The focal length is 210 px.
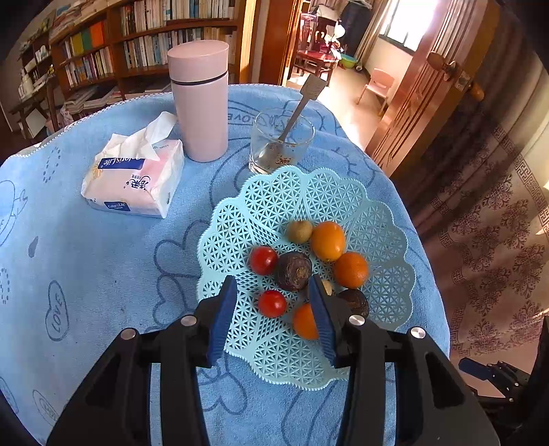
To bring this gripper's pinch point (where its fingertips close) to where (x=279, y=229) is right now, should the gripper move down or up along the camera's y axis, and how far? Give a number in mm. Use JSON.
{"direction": "up", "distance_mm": 32}

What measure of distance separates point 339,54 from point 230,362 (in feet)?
11.504

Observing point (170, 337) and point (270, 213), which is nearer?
point (170, 337)

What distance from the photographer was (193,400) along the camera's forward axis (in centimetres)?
4.0

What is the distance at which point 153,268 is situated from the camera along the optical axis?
19.8 cm

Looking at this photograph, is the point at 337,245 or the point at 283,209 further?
the point at 283,209

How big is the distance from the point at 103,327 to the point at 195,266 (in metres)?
0.137

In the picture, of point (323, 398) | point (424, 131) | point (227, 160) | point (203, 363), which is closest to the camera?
point (203, 363)

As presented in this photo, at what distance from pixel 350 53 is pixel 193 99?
14.720ft

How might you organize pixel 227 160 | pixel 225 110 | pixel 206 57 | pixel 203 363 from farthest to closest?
1. pixel 227 160
2. pixel 225 110
3. pixel 206 57
4. pixel 203 363

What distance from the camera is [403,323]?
0.162 m

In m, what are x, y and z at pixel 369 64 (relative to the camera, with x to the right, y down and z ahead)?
(1.785, -2.980, 2.712)

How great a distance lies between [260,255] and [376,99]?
122.15 inches

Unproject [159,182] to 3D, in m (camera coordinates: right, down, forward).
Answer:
(-0.120, -0.047, 0.198)

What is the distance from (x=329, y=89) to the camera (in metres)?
2.130

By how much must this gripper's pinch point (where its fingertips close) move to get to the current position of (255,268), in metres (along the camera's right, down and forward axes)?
(-0.016, 0.006, 0.072)

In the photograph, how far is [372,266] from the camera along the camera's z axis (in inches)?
8.68

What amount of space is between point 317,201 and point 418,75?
42.65 inches

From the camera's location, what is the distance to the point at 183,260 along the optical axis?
0.681 ft

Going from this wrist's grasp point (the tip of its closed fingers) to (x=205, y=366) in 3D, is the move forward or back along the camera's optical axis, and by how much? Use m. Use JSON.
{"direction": "back", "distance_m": 0.068}

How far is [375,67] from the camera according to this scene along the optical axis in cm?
249.8

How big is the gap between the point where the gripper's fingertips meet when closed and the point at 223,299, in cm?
4.5

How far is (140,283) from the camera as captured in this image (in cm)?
18.9

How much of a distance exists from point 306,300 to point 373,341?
15.2 cm

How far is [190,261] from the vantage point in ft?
0.684

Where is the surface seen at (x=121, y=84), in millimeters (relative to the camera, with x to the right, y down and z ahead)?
(-941, -885, 836)
